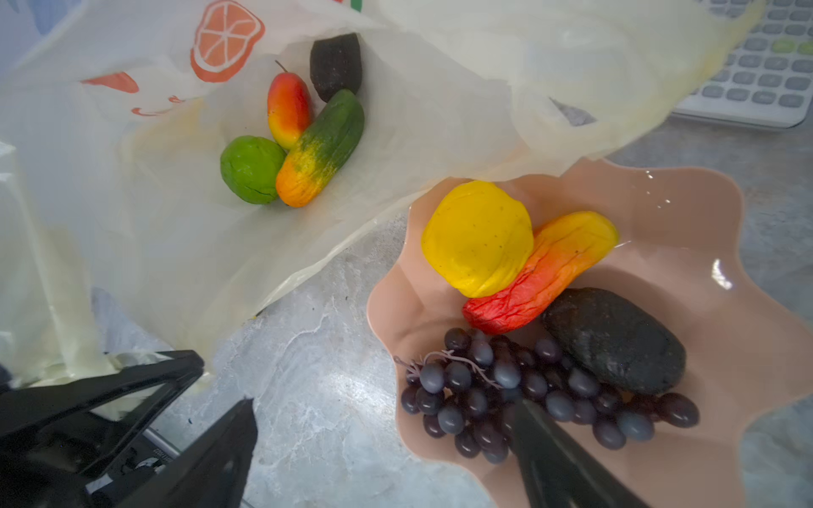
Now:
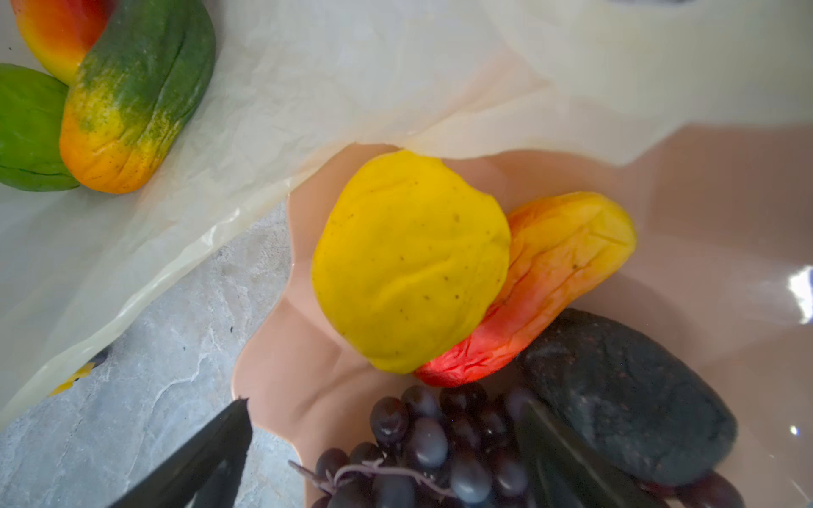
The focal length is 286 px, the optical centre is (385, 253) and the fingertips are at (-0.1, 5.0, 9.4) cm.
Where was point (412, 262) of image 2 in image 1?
[479, 227]
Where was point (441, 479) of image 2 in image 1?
[488, 374]
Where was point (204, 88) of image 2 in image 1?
[352, 150]
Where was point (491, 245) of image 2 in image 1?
[520, 224]
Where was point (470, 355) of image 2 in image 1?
[510, 307]
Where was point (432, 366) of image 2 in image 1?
[484, 315]
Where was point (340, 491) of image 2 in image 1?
[428, 365]
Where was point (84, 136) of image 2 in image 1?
[294, 173]
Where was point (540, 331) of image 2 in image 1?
[557, 293]
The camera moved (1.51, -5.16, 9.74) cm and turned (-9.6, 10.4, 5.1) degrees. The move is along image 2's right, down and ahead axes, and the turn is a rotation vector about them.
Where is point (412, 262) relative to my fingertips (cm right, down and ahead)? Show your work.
Same point in image 1: (479, 227)
Lens distortion: small
Without the rotation = (479, 227) rotated by (9.6, -10.4, -5.1) degrees = (421, 174)
Shift in y = 174 − 262 = -88 px
Pixels from centre = 174 − 253 = -79 px
Depth = (focal length × move down − pixels from centre × move ahead) / shift = (286 × (-5.16) − (-79) × 9.74) / (-88) = (-1475.76 − (-769.46)) / (-88) = -706.3 / (-88) = 8.0 cm
Right of the camera = (x − centre x) × depth / focal length = (412 − 385) × 8.0 / 286 = 0.8 cm
Down from the camera = (y − centre y) × depth / focal length = (262 − 253) × 8.0 / 286 = 0.3 cm
Offset = (right, down, depth) − fingertips = (0.8, 0.3, 8.0) − (-0.1, 5.0, 9.4) = (0.9, -4.7, -1.4) cm
Between the fingers? no
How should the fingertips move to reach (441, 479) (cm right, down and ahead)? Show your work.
Same point in image 1: (488, 374)
Lens distortion: small
Without the rotation = (488, 374) rotated by (9.6, -10.4, -5.1) degrees = (436, 310)
Shift in y = 310 − 479 = -169 px
Pixels from centre = 310 − 253 = 57 px
Depth = (focal length × move down − pixels from centre × move ahead) / shift = (286 × (-5.16) − 57 × 9.74) / (-169) = (-1475.76 − 555.18) / (-169) = -2030.94 / (-169) = 12.0 cm
Right of the camera ≈ 2.4 cm
Down from the camera ≈ 8.9 cm
Offset = (right, down, depth) − fingertips = (2.4, 8.9, 12.0) − (-0.1, 5.0, 9.4) = (2.5, 3.9, 2.6) cm
Between the fingers? no
